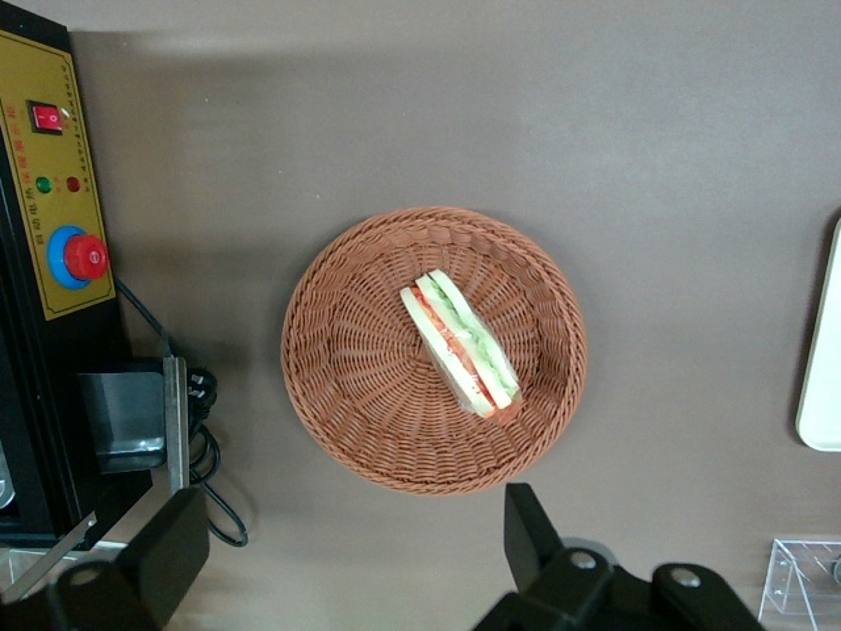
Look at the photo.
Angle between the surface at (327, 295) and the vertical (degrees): 31
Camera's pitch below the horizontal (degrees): 74
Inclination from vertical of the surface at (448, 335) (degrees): 45
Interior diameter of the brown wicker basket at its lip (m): 0.274
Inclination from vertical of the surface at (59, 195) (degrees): 1
